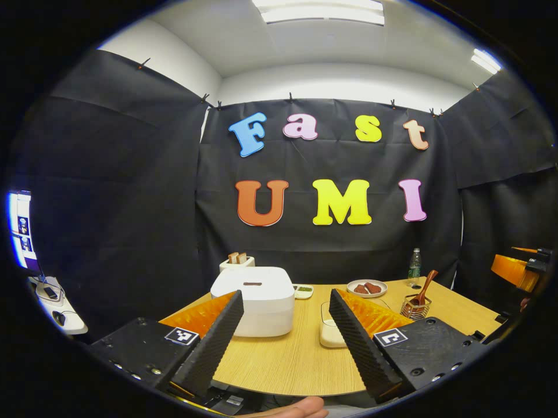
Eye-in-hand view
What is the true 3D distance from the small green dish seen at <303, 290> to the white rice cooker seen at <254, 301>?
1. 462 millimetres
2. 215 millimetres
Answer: 1.
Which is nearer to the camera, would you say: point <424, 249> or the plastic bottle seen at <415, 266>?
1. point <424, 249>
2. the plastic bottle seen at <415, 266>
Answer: 2.
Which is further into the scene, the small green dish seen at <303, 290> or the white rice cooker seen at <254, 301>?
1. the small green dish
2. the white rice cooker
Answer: 1.
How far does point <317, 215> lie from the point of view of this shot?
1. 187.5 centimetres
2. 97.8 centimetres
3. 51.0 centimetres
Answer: 2.
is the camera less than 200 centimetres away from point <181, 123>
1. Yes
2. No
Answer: 1.
